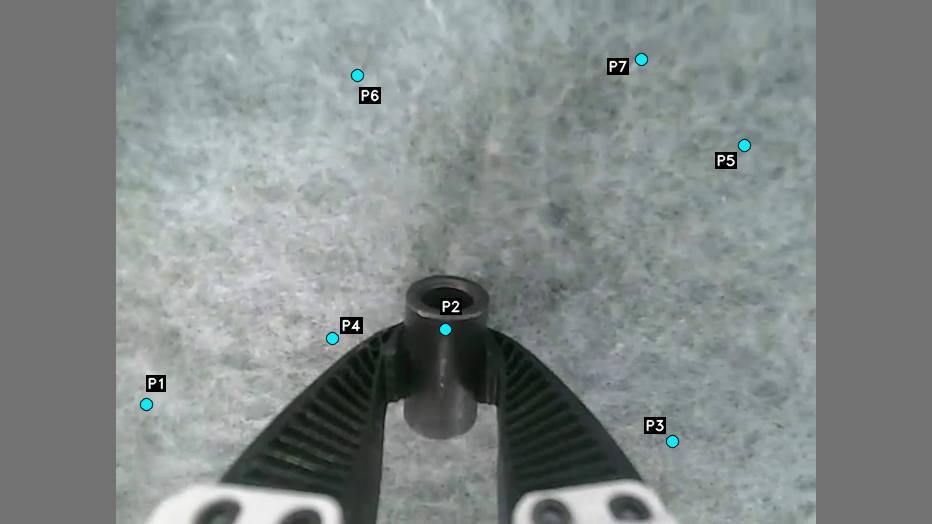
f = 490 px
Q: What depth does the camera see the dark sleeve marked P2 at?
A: 11 centimeters.
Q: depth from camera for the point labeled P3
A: The camera is 15 centimeters from the point labeled P3.
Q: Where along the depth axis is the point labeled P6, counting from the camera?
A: Maybe 12 centimeters.
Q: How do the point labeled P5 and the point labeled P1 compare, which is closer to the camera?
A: The point labeled P5 is closer to the camera.
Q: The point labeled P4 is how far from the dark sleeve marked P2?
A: They're about 5 centimeters apart.
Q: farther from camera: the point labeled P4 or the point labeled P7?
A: Looks like the point labeled P4.
